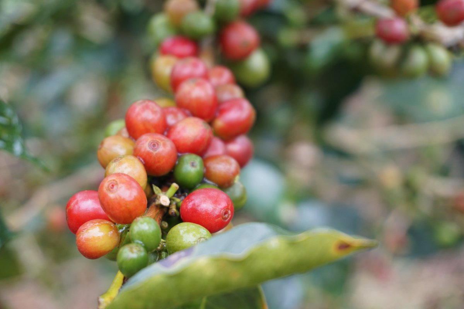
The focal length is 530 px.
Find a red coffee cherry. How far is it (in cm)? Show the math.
Pixel: (208, 209)
Edge pixels: (181, 206), (232, 213)
Span in pixels = sqrt((232 - 181)^2 + (213 - 206)^2) = 51 px
Real span ≈ 1.6 cm
Depth = focal length * real span / span in pixels = 530 * 1.6 / 51 = 16.6 cm
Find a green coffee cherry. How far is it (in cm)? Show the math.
Pixel: (185, 236)
Edge pixels: (166, 243), (207, 230)
Span in pixels = sqrt((207 - 166)^2 + (243 - 230)^2) = 43 px
Real span ≈ 1.3 cm
Depth = focal length * real span / span in pixels = 530 * 1.3 / 43 = 16.0 cm
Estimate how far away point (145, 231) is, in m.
0.148
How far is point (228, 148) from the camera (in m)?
0.206
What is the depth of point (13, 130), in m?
0.213
